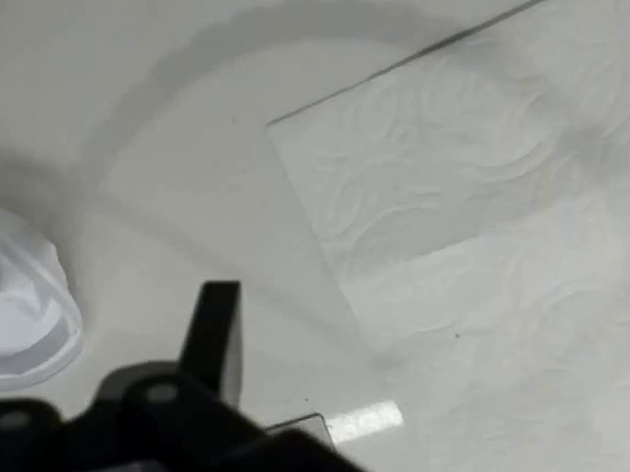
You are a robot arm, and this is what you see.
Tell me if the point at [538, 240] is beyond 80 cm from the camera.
nope

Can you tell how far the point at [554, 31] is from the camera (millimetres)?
299

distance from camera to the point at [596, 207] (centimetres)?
31.4

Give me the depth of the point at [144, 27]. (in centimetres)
31.2

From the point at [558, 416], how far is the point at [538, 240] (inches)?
2.9

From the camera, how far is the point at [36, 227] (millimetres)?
337

